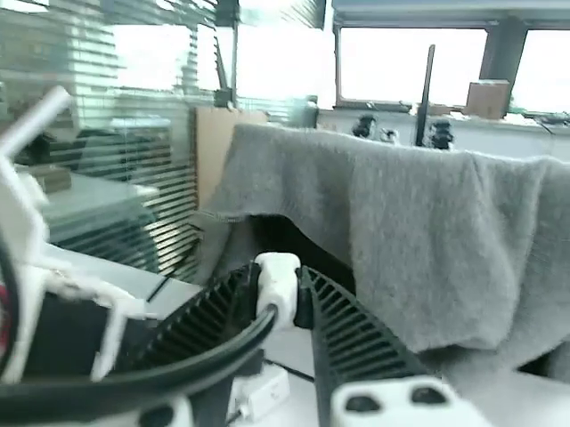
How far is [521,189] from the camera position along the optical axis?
1.189 feet

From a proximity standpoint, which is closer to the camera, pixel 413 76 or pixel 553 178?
pixel 553 178

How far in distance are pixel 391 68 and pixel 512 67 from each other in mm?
731

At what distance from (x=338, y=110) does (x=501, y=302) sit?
248.5 centimetres

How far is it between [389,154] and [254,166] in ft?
0.587

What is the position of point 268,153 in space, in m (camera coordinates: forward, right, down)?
(0.495, -0.030, -0.075)

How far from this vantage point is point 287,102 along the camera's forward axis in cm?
197.5

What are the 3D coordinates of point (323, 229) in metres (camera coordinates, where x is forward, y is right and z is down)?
(0.476, 0.036, 0.019)

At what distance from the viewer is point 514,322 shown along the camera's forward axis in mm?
378

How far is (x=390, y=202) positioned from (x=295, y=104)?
1.736m

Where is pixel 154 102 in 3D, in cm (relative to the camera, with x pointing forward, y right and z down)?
(121.5, -41.8, -33.5)

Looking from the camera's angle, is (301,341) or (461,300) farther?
(301,341)

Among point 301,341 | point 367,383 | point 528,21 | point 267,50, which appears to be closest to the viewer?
point 367,383

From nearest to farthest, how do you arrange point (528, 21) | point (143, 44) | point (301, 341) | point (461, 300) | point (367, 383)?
point (367, 383), point (461, 300), point (301, 341), point (143, 44), point (528, 21)

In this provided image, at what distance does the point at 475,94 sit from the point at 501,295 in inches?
97.03

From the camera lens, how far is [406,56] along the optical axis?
2670 millimetres

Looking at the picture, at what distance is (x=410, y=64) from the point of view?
267.5 centimetres

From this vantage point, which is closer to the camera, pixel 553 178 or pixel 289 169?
pixel 553 178

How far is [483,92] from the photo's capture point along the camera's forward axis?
8.069ft

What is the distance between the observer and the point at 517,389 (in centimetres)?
43.6

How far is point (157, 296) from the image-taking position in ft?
1.790

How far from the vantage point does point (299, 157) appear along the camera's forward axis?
0.470 m

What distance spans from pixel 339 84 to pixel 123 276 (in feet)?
8.303
